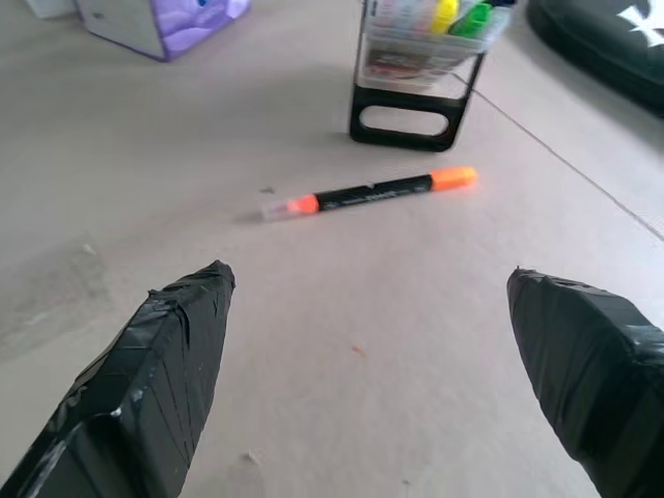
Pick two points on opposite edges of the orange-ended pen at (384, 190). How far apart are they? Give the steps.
Actual size: about 14.9 cm
Opposite edges: (264, 212), (475, 174)
Size in pixels = sqrt((475 - 264)^2 + (212 - 174)^2) = 214 px
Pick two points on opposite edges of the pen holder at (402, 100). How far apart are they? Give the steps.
Actual size: about 8.0 cm
Opposite edges: (388, 144), (425, 32)
Size in pixels = sqrt((425 - 388)^2 + (144 - 32)^2) = 118 px
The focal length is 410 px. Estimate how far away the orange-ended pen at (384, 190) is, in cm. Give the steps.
Depth = focal length * actual size / size in pixels = 410 * 14.9 / 214 = 28.5 cm
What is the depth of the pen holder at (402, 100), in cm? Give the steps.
Depth = focal length * actual size / size in pixels = 410 * 8.0 / 118 = 27.8 cm
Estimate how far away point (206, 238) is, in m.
0.246
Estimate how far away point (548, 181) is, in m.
0.299
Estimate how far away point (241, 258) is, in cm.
23.9
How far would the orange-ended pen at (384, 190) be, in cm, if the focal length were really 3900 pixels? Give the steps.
Depth = focal length * actual size / size in pixels = 3900 * 14.9 / 214 = 271.5 cm
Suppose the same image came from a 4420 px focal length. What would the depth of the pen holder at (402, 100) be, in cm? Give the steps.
Depth = focal length * actual size / size in pixels = 4420 * 8.0 / 118 = 299.7 cm
